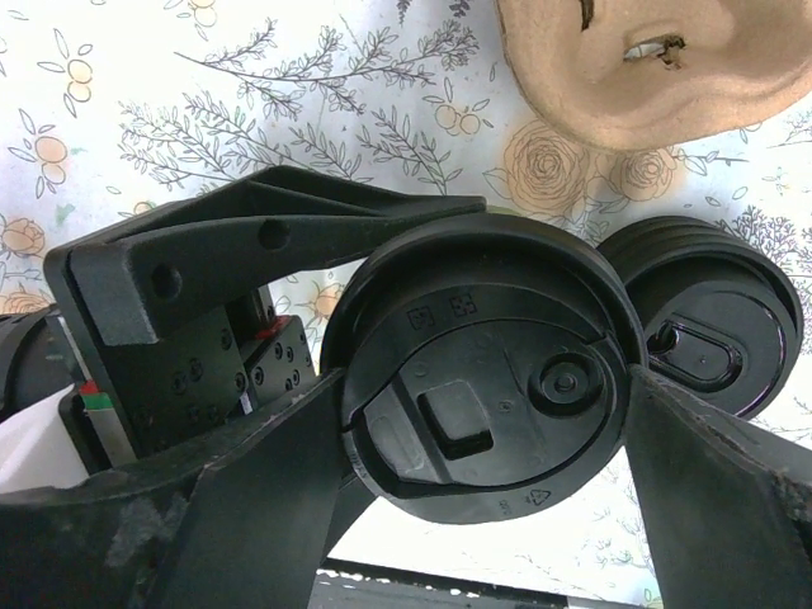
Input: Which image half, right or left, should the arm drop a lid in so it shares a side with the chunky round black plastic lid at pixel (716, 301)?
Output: right
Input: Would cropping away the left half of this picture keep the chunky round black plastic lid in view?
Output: yes
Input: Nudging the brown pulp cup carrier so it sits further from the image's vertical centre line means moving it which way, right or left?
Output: right
